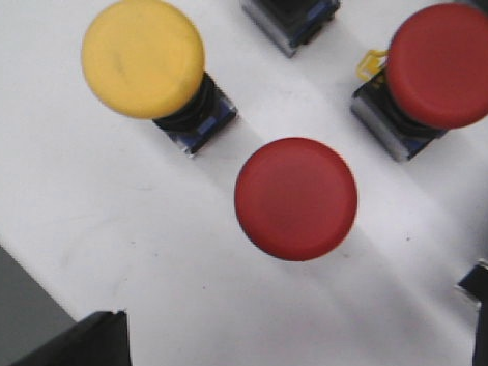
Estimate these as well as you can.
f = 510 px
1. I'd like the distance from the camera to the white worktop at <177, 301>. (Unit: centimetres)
23.0cm
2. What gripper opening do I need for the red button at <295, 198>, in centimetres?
3.8cm
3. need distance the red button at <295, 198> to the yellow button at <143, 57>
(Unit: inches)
2.5in
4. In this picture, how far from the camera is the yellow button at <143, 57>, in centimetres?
15.9cm
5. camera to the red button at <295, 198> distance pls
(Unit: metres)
0.157m
